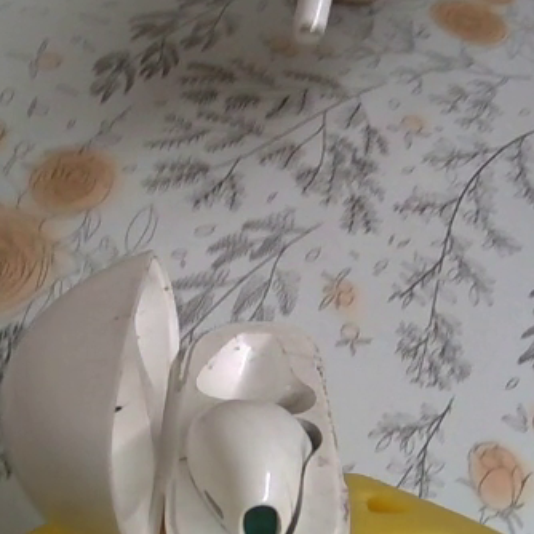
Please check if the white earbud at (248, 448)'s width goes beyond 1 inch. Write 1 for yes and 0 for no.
0
